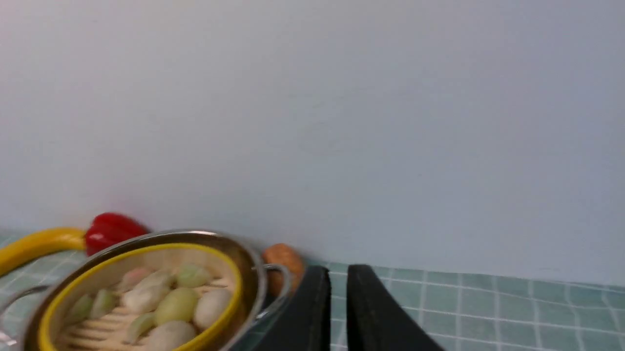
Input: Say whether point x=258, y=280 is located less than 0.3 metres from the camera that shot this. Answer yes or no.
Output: no
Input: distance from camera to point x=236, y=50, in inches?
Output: 21.3 inches
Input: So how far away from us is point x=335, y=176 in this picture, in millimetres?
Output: 608 millimetres
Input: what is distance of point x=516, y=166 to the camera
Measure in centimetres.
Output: 53.3 centimetres
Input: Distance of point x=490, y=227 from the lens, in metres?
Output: 0.590 metres
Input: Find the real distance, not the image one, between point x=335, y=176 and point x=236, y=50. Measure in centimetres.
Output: 20.7 centimetres
